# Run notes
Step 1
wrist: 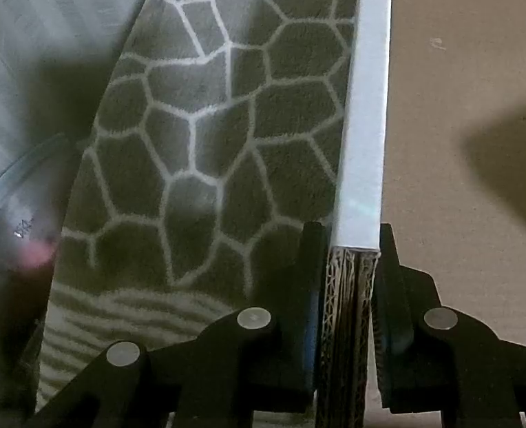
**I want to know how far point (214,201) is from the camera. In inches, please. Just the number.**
6.1

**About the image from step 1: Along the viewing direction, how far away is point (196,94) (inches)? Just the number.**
6.7

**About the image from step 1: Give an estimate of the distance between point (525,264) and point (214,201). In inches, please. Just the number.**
4.5

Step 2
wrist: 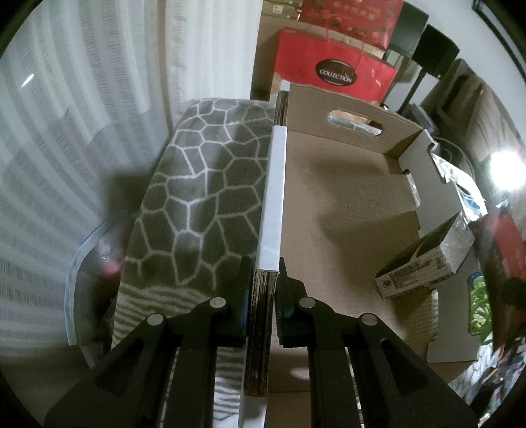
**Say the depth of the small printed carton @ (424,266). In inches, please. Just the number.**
3.8

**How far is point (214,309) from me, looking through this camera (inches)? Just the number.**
2.8

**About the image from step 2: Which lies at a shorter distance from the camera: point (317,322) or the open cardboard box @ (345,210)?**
point (317,322)

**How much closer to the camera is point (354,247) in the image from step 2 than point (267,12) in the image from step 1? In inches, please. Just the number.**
1.1

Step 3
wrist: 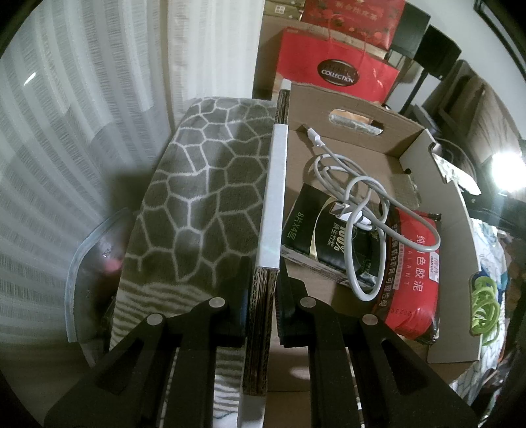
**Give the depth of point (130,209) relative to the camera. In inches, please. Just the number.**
13.6

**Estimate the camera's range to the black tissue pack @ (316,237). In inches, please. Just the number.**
4.8

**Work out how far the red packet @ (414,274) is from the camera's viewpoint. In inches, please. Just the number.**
3.9

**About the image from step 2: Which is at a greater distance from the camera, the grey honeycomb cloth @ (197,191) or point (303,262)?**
grey honeycomb cloth @ (197,191)

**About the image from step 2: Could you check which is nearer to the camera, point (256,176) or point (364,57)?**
point (256,176)

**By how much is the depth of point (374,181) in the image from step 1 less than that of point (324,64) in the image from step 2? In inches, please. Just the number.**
12.2

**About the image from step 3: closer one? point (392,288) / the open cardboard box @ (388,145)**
point (392,288)

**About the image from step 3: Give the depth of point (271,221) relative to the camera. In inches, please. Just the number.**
3.5

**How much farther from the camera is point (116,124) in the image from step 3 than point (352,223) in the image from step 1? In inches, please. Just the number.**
5.3

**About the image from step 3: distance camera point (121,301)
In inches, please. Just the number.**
4.5

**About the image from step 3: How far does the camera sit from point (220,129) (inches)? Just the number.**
8.0

